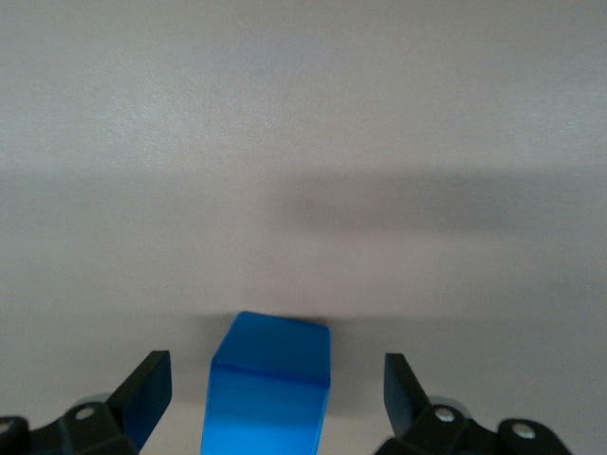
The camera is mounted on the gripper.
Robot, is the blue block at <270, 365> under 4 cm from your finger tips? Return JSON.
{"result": true}
